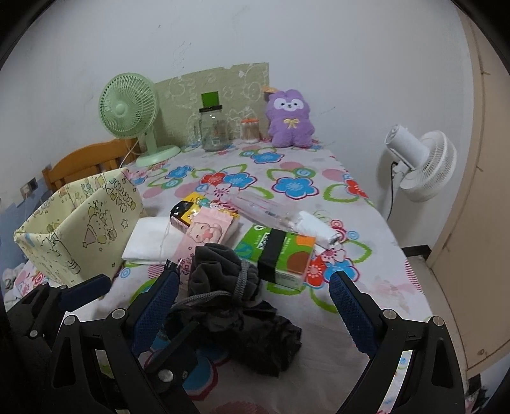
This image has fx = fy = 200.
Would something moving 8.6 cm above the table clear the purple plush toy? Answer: No
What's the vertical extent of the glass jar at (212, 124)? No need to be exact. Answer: 13 cm
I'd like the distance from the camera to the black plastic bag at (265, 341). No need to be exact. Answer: 11 cm
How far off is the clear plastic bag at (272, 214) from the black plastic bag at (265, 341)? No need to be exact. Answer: 15 cm
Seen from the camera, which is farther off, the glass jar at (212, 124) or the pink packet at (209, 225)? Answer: The glass jar
